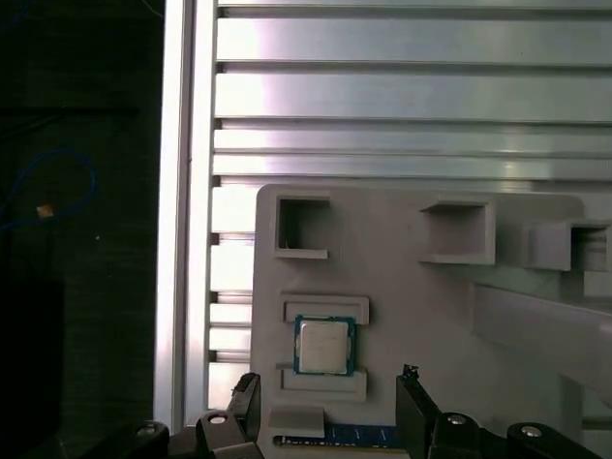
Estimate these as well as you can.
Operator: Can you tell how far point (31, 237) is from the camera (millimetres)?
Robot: About 1144 mm.
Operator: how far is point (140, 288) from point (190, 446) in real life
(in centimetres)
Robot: 112.9 cm or so.
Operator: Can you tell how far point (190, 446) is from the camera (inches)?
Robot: 3.9 in.
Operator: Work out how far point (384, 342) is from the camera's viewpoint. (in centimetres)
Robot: Maybe 25.2 cm.
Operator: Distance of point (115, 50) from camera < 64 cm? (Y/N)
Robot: N.
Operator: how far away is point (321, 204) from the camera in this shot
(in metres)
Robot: Point (321, 204) sits about 0.257 m away.
